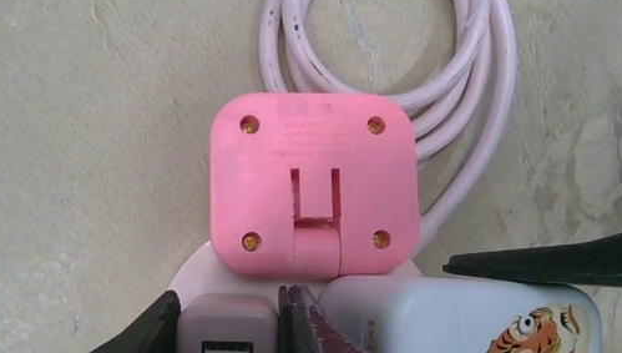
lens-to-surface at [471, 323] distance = 122mm
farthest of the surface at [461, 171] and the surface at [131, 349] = The surface at [461, 171]
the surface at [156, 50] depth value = 189mm
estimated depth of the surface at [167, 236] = 194mm
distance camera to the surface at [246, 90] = 199mm
